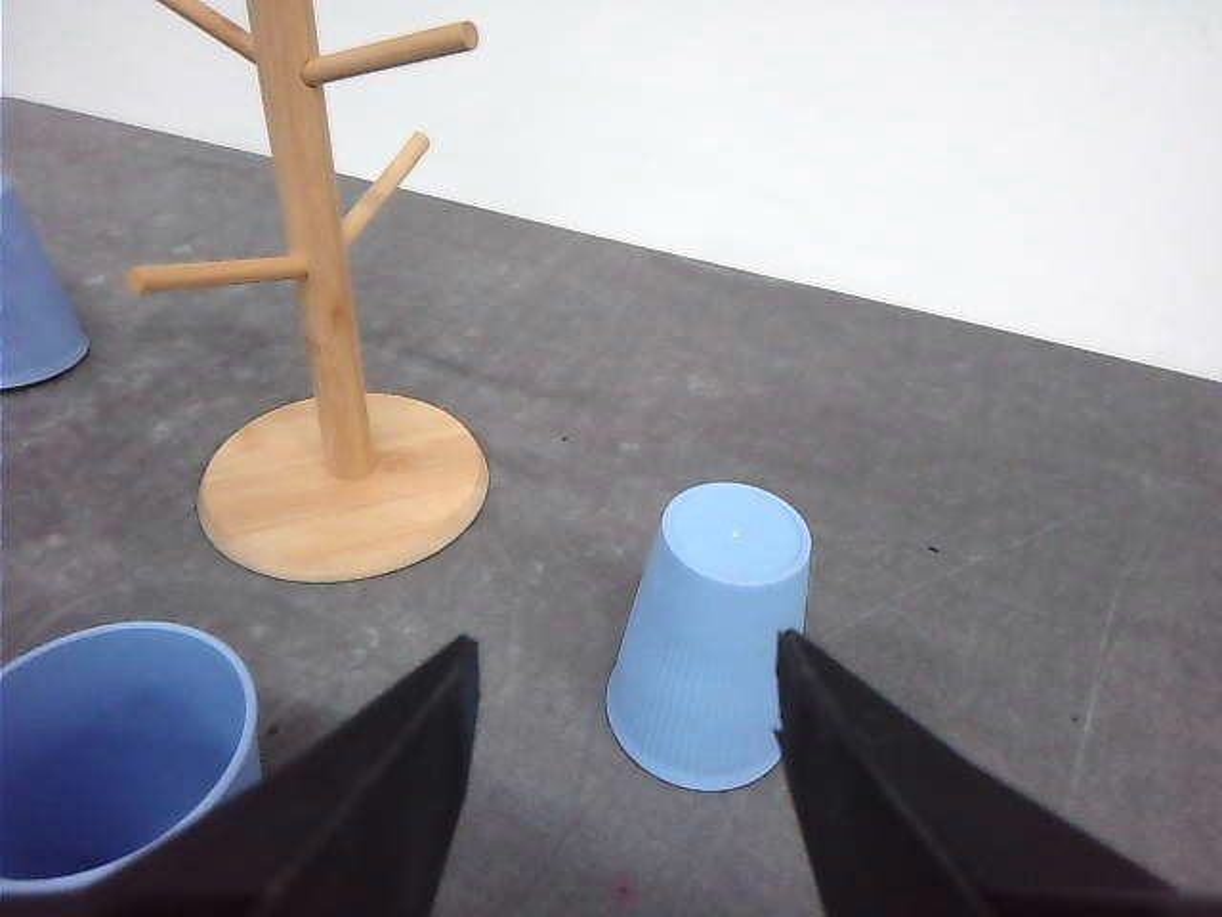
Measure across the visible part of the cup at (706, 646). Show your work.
Real size: about 12.7 cm
Opposite edges: (680, 786), (738, 484)
Apparent size = sqrt((738 - 680)^2 + (786 - 484)^2) = 308 px
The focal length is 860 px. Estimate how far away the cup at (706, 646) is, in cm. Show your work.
Depth = focal length * real size / apparent size = 860 * 12.7 / 308 = 35.5 cm
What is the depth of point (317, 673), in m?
0.384
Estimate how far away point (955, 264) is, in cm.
68.4
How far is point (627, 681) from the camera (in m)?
0.361
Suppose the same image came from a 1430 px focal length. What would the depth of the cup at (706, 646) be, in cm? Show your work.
Depth = focal length * real size / apparent size = 1430 * 12.7 / 308 = 59.0 cm
